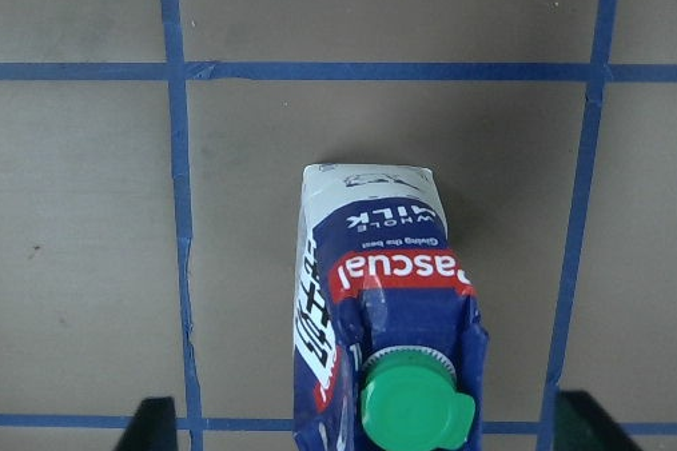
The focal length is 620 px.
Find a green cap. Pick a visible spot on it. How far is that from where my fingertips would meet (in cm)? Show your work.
Where the fingertips would meet: at (360, 407), depth ~ 16.0 cm
Green cap: at (414, 414), depth ~ 19.1 cm
Ahead = object depth - fingertip depth = 19.1 - 16.0 = 3.1 cm
Right of the fingertips ~ 1.9 cm
Down from the fingertips ~ 1.3 cm
Straight-line distance = sqrt(ahead**2 + right**2 + down**2) = sqrt(3.1**2 + 1.9**2 + 1.3**2) = 3.9 cm
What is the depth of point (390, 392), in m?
0.19
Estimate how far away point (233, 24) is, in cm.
34.3
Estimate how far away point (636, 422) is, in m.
0.42
